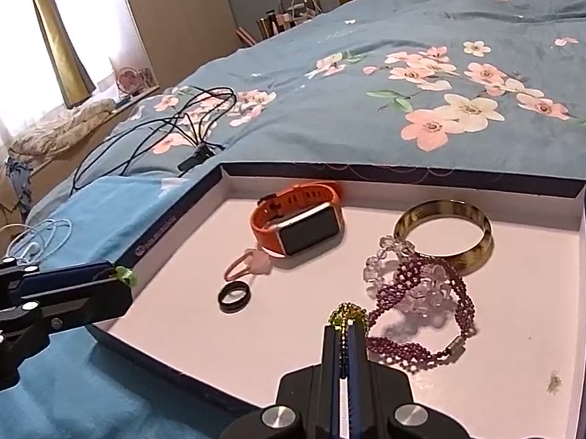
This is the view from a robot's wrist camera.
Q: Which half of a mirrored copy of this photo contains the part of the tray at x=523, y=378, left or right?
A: Left
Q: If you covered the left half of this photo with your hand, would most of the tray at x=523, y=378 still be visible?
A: Yes
